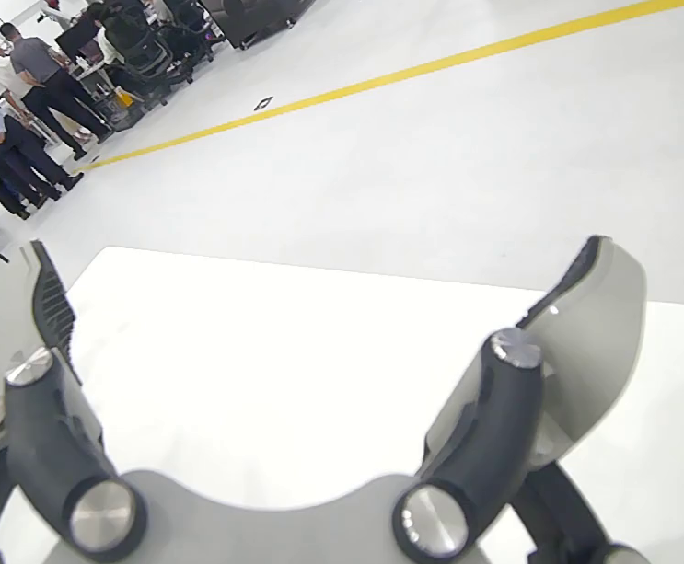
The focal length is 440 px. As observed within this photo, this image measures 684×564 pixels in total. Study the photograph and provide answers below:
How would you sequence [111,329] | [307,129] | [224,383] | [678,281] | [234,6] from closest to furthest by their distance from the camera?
1. [224,383]
2. [111,329]
3. [678,281]
4. [307,129]
5. [234,6]

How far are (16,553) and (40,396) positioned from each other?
528 mm

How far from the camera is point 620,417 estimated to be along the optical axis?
0.869 feet

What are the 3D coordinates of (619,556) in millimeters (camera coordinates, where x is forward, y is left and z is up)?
(75, -43, -42)

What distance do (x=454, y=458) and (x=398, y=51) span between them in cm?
239.3

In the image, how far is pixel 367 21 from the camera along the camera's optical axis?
2.54 metres

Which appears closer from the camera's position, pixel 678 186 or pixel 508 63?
pixel 678 186

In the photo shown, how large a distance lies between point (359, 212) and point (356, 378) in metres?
1.20

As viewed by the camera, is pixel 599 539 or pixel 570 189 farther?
pixel 570 189

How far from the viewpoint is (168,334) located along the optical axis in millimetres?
540

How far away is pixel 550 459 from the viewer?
82mm

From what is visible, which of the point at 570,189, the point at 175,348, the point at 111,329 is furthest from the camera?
the point at 570,189

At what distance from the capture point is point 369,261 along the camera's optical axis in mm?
1361

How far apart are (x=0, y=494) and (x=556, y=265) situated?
111.7 cm

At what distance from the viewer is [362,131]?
1833 mm

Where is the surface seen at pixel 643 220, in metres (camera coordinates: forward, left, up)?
(0.993, -0.661, 0.138)

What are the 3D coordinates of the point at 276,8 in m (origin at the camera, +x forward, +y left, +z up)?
(2.980, 0.484, 2.074)

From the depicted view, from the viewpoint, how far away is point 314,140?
1.98 meters

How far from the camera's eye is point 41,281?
9.2 centimetres

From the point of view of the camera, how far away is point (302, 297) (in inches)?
18.11

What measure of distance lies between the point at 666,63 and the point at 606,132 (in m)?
0.30

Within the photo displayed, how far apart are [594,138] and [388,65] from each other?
118.5 cm

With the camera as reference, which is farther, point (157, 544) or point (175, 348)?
point (175, 348)
